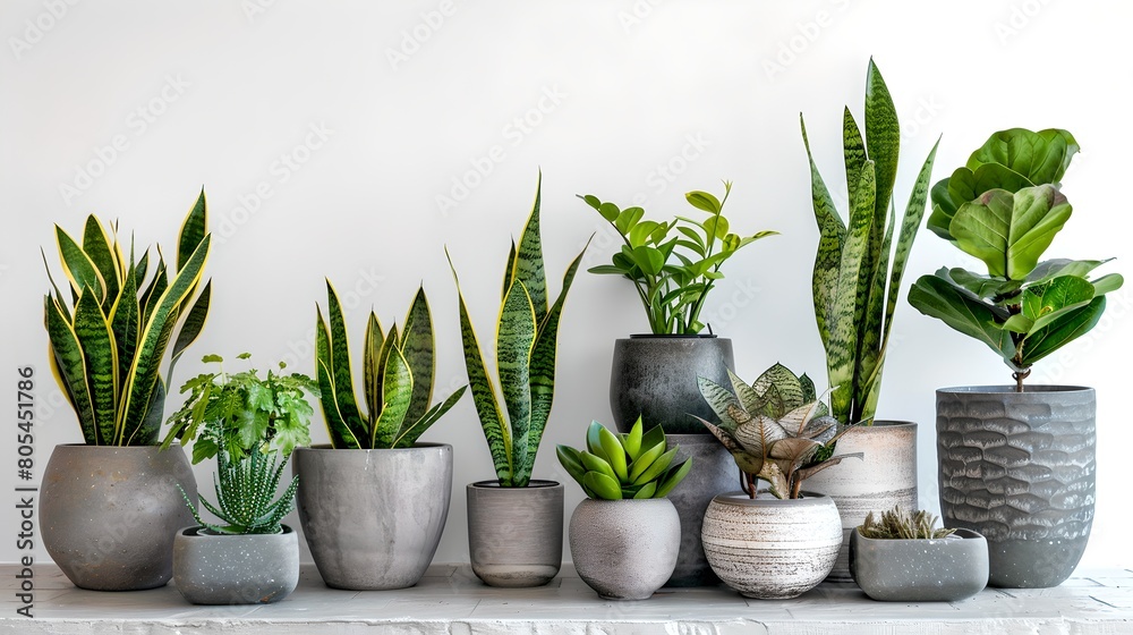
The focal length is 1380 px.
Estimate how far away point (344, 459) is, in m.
1.610
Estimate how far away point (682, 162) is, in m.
1.840
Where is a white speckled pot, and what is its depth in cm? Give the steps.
Pixel: (772, 542)
Endpoints: (701, 540), (841, 543)
Span in the image = √((841 - 701)² + (543 - 540)²) = 140 px
Real span ≈ 15.7 cm
Distance from the camera = focal length × real span / span in the image = 1380 × 15.7 / 140 = 154.8 cm
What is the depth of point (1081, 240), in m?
1.805
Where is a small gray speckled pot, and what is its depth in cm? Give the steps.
Pixel: (920, 567)
Endpoints: (850, 567), (987, 567)
Span in the image = 987 - 850 = 137 px
Real span ≈ 15.2 cm
Distance from the camera = focal length × real span / span in the image = 1380 × 15.2 / 137 = 153.1 cm
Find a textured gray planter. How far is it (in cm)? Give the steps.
Pixel: (1020, 476)
Endpoints: (997, 386), (1047, 585)
Span in the image = √((1047 - 997)² + (585 - 386)²) = 205 px
Real span ≈ 24.0 cm
Distance from the camera = focal length × real span / span in the image = 1380 × 24.0 / 205 = 161.6 cm
